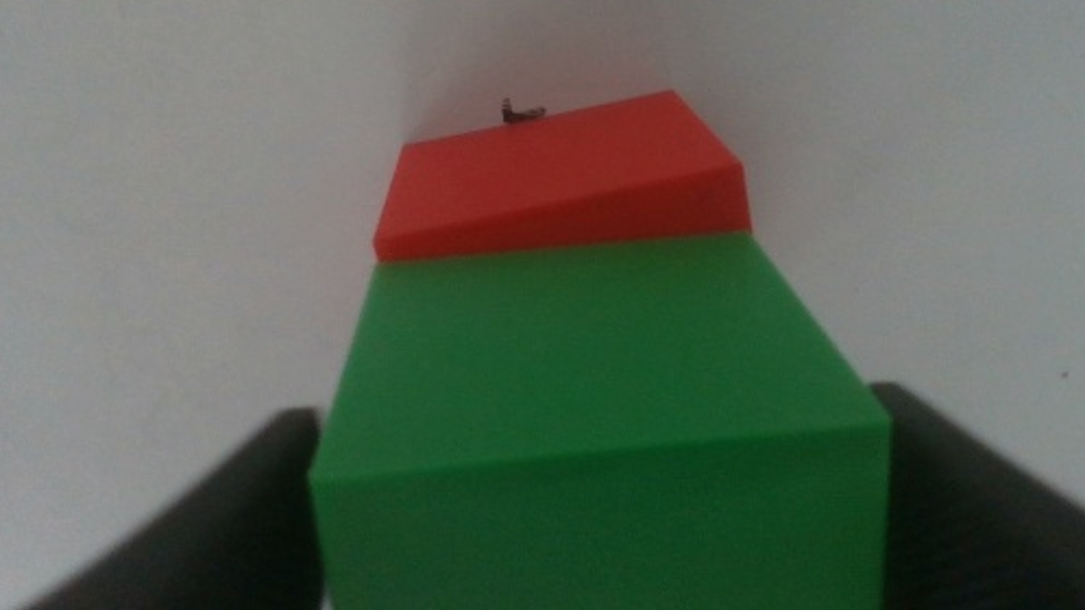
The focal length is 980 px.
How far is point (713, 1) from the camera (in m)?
0.17
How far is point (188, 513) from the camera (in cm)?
9.1
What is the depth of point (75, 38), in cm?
15.8
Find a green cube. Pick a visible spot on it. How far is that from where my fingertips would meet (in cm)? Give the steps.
Where the fingertips would meet: pixel (610, 464), depth ≈ 11.9 cm
Green cube: pixel (602, 419), depth ≈ 9.2 cm
Ahead = object depth - fingertip depth = 9.2 - 11.9 = -2.7 cm
Right of the fingertips ≈ -0.2 cm
Down from the fingertips ≈ -1.1 cm
Straight-line distance = sqrt(ahead^2 + right^2 + down^2) = sqrt((-2.7)^2 + (-0.2)^2 + (-1.1)^2) = 2.9 cm
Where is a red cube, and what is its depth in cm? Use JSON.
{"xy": [558, 184], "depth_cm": 13.3}
